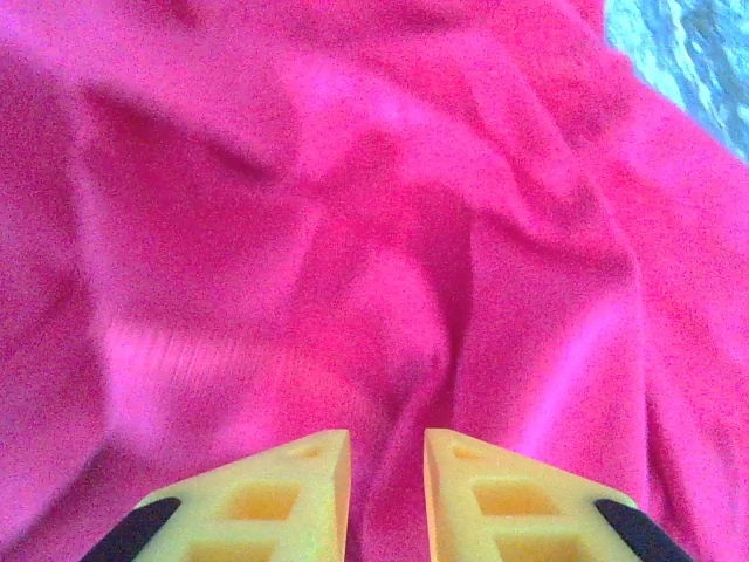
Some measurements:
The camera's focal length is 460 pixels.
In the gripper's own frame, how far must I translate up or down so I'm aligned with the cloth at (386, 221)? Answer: 2.9 cm up
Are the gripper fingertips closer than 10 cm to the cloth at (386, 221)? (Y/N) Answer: Y
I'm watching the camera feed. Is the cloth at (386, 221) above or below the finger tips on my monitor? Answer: above
